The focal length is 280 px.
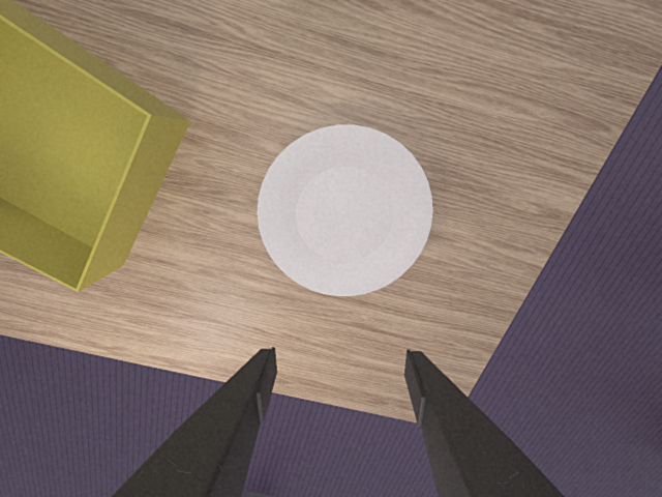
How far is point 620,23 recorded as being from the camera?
1.120ft

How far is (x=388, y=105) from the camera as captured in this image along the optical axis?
1.236ft

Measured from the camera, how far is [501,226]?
43.2 cm

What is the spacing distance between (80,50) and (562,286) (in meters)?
1.630

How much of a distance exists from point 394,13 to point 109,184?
453 mm

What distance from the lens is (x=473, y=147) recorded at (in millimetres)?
394

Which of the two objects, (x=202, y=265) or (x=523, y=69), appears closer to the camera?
(x=523, y=69)

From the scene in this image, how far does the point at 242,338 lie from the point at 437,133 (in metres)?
0.461

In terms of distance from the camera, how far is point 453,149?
0.395 meters

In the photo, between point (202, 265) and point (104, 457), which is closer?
point (202, 265)

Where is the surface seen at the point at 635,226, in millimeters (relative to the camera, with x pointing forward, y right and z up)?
(1129, 1217, 89)

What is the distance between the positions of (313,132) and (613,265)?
1480mm

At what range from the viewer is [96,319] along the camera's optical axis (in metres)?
0.505

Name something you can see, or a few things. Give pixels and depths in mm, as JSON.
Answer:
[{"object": "bin", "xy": [74, 153], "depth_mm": 403}, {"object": "plate", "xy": [344, 210], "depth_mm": 424}]

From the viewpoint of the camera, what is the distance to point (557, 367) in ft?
4.534

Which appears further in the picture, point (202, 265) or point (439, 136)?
point (202, 265)

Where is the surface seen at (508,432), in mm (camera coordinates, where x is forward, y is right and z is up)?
(1544, 969, -1003)

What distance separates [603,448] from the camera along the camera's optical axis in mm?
1576
